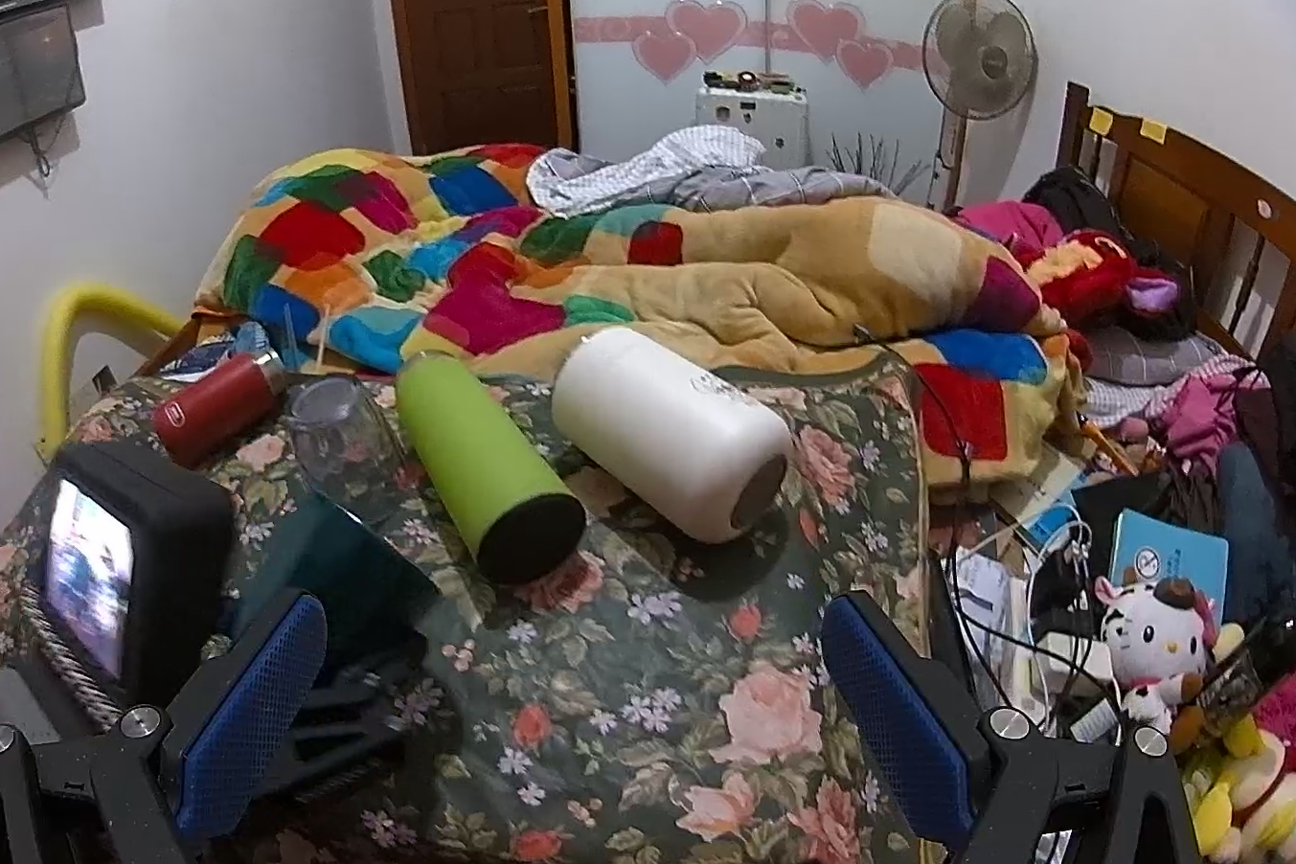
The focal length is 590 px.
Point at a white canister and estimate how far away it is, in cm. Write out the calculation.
Pixel: (669, 426)
Edge pixels: (631, 489), (707, 370)
Apparent size = sqrt((707 - 631)^2 + (489 - 370)^2) = 141 px
Physical size: about 7.8 cm
Distance = focal length * physical size / apparent size = 590 * 7.8 / 141 = 32.6 cm
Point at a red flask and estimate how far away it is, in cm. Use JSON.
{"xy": [238, 392], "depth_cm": 43.4}
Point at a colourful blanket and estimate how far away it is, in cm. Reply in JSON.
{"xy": [386, 258], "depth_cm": 86.7}
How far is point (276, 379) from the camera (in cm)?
45.6
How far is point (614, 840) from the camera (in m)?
0.216
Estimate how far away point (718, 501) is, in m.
0.290
